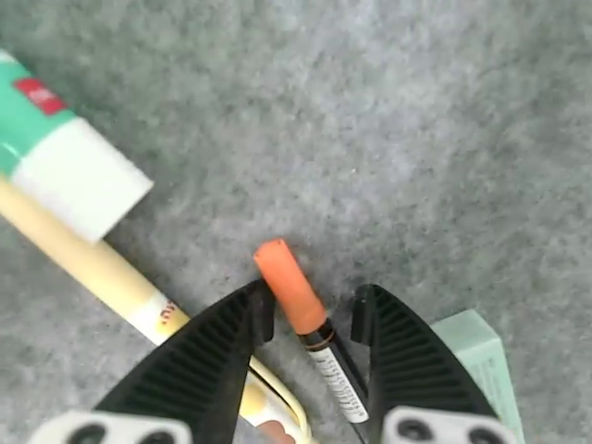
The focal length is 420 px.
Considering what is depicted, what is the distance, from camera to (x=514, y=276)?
0.417 feet

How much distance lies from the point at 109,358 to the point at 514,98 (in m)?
0.134

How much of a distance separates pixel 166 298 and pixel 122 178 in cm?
3.8

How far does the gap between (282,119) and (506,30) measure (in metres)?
0.061

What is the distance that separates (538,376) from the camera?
0.139 m

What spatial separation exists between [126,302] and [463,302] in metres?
0.098

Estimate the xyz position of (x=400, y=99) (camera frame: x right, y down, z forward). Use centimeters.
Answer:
(2.5, -3.2, 10.8)

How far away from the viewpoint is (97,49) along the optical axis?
0.098m

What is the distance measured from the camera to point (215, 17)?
0.322 ft

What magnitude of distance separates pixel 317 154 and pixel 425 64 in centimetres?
3.5

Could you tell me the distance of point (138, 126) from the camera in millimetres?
104

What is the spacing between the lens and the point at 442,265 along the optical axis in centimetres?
12.4

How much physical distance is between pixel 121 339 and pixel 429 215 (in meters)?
0.095

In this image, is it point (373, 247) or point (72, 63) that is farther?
point (373, 247)

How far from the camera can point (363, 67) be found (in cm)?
10.5

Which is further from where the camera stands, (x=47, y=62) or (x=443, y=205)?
(x=443, y=205)

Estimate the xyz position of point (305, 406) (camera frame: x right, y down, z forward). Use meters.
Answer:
(0.000, 0.060, 0.137)

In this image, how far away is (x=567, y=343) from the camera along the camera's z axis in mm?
136

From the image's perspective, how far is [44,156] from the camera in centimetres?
9.0

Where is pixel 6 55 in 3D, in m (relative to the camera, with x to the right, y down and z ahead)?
(-0.068, -0.038, 0.095)
